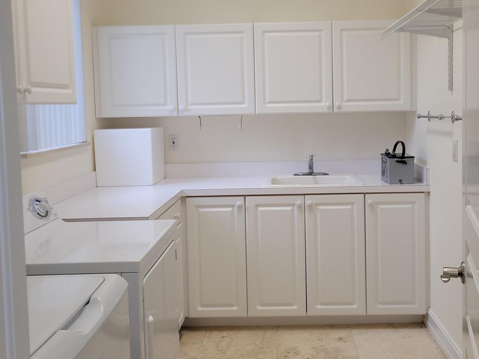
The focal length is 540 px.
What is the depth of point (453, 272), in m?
1.557
